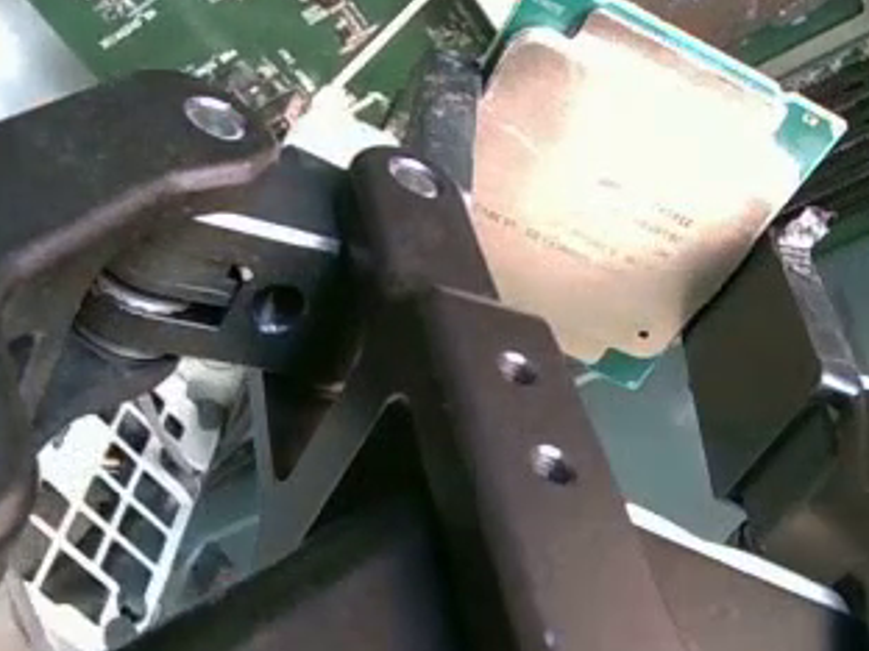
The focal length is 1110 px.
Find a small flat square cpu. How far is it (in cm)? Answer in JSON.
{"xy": [647, 173], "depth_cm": 14.2}
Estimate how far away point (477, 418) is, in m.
0.076
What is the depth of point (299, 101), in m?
0.272
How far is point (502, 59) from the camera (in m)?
0.134
